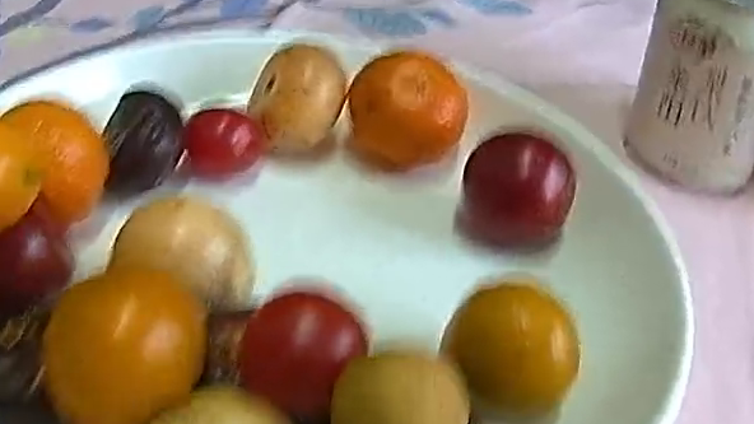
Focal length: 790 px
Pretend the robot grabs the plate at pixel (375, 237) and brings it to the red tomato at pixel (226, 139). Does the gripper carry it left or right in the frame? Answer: Left
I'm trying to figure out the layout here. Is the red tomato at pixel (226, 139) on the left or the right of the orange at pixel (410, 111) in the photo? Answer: Left
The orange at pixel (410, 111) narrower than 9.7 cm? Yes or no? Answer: Yes
